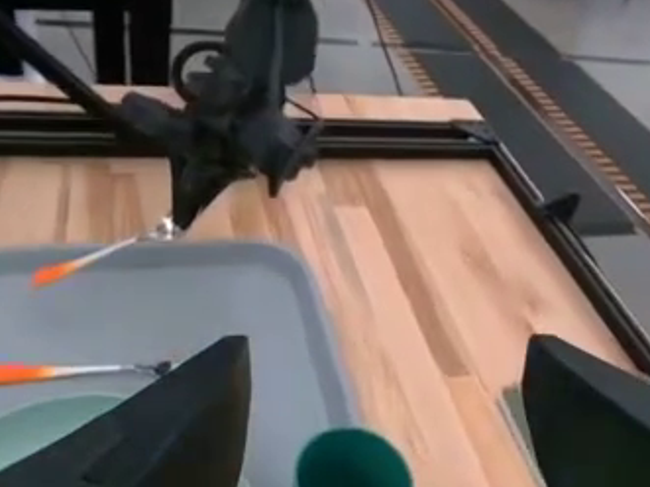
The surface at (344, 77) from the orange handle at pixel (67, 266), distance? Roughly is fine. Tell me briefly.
Just about 96 inches.

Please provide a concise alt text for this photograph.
A black robotic arm holds an orange-tipped utensil above a grey tray on a wooden table.

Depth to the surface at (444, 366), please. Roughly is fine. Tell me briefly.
Looks like 25 inches.

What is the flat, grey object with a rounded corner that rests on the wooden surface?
A tray

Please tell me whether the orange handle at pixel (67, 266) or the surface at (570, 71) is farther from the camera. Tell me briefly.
Farther: the surface at (570, 71)

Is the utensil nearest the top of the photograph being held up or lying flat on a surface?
Held up by a gripper

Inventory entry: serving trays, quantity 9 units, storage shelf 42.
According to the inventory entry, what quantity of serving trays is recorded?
The recorded quantity of serving trays is 9 units.

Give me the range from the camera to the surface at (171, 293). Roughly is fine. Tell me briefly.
Estimated at 26 inches.

